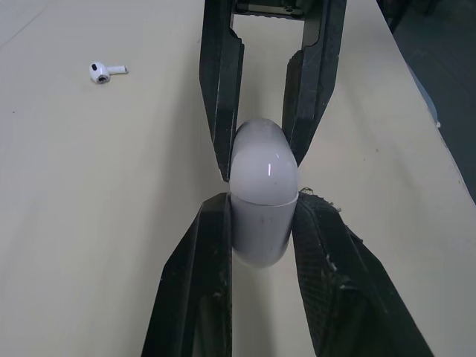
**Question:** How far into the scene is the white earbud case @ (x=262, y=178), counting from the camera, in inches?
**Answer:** About 3.0 in

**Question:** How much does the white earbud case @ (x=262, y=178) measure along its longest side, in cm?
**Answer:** About 4.6 cm

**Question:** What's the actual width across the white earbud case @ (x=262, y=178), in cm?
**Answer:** About 1.9 cm

